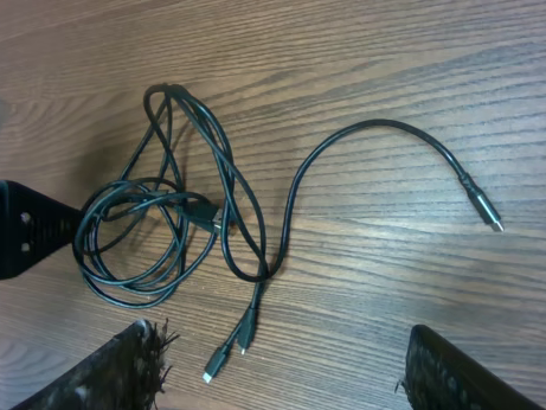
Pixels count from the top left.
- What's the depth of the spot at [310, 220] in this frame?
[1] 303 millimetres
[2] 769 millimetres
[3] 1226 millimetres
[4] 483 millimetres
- 1
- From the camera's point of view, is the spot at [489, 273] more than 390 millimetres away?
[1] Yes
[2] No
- 2
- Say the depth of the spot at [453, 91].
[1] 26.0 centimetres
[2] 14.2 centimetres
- 1
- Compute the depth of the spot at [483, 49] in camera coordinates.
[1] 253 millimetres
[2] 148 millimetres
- 1
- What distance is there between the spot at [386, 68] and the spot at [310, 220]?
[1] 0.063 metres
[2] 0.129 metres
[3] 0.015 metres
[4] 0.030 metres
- 2
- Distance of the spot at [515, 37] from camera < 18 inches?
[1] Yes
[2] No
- 1
